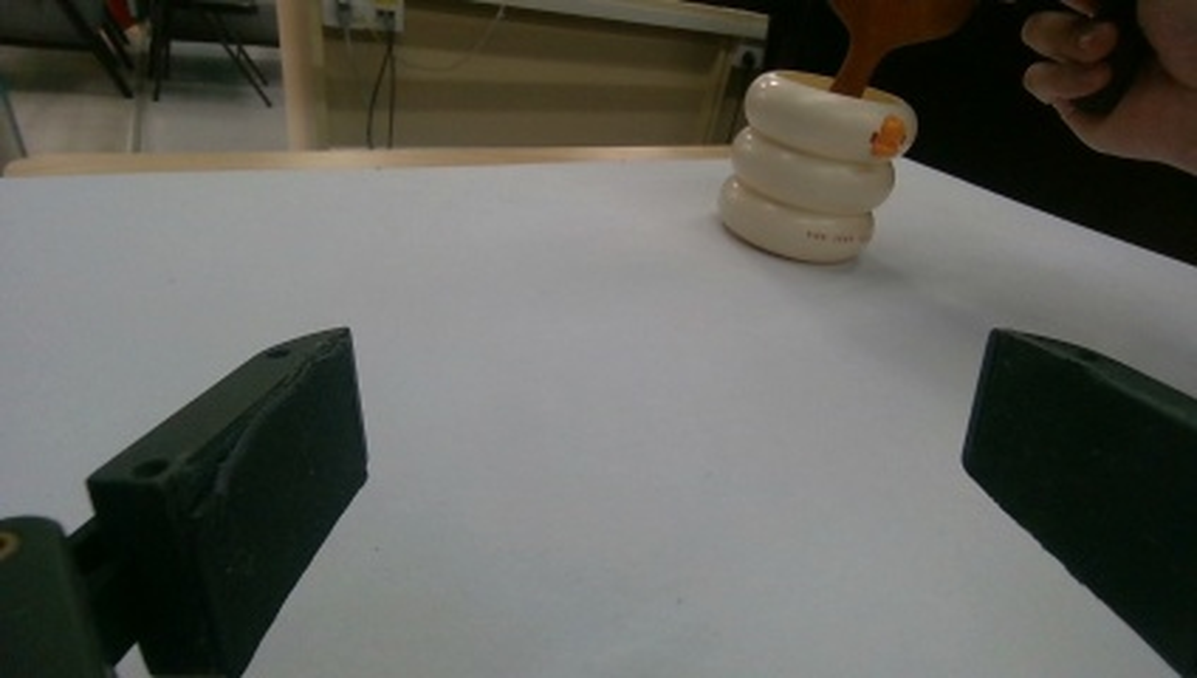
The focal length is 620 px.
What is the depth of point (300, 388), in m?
0.074
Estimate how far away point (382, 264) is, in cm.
30.1
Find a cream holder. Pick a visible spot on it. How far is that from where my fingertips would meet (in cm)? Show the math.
Where the fingertips would meet: at (653, 350), depth ~ 11.2 cm
Cream holder: at (820, 142), depth ~ 34.7 cm
Ahead = object depth - fingertip depth = 34.7 - 11.2 = 23.5 cm
Right of the fingertips ~ 11.6 cm
Down from the fingertips ~ -11.4 cm
Straight-line distance = sqrt(ahead**2 + right**2 + down**2) = sqrt(23.5**2 + 11.6**2 + (-11.4)**2) = 28.6 cm
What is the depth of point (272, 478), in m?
0.068
